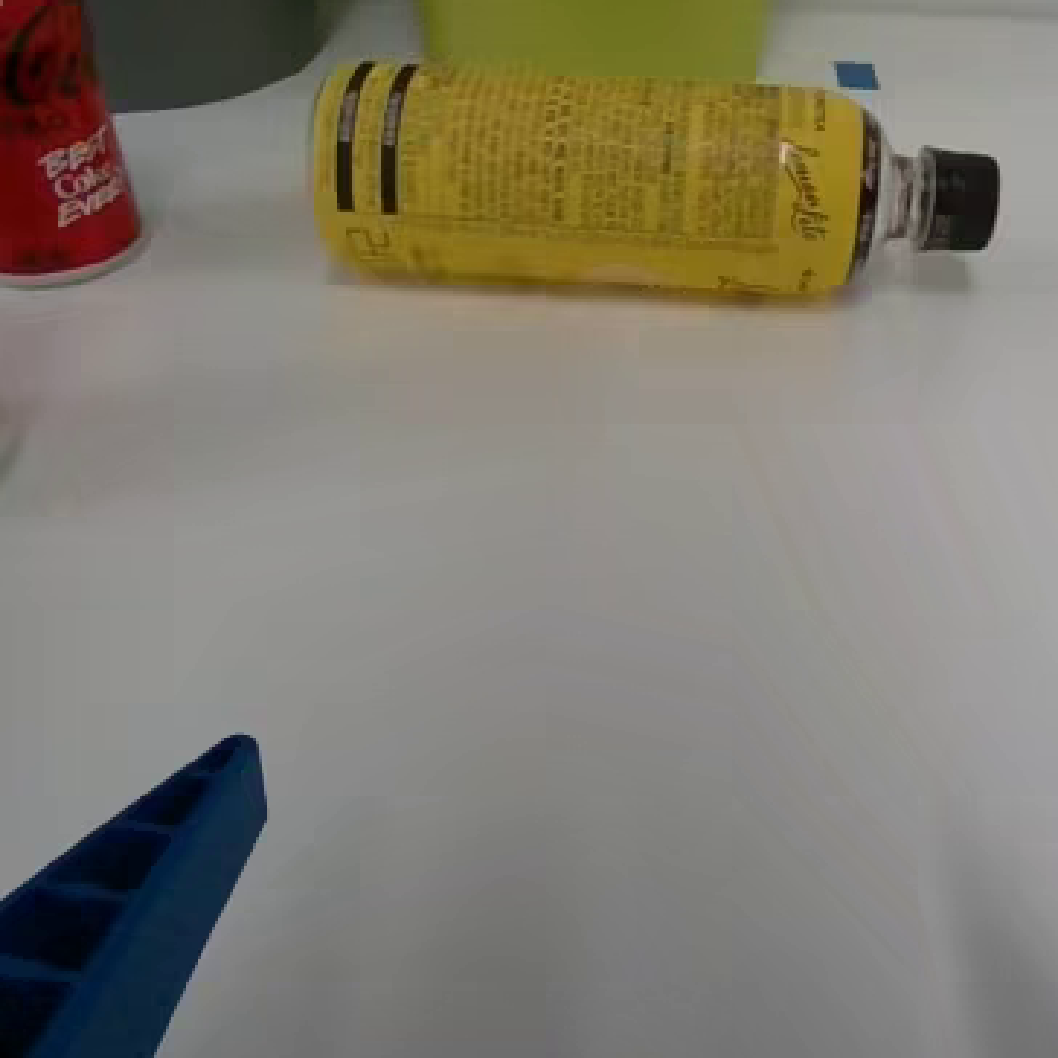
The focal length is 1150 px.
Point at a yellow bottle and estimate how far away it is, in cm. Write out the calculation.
Location: (643, 181)
Edge pixels: (314, 165), (999, 208)
Size in the image = sqrt((999 - 314)^2 + (208 - 165)^2) = 686 px
Physical size ≈ 20.4 cm
Distance from the camera = focal length * physical size / size in the image = 1150 * 20.4 / 686 = 34.2 cm
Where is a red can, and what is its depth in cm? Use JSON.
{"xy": [50, 126], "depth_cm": 33.1}
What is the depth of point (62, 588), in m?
0.251
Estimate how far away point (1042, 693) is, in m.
0.239
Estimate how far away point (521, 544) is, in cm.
26.9
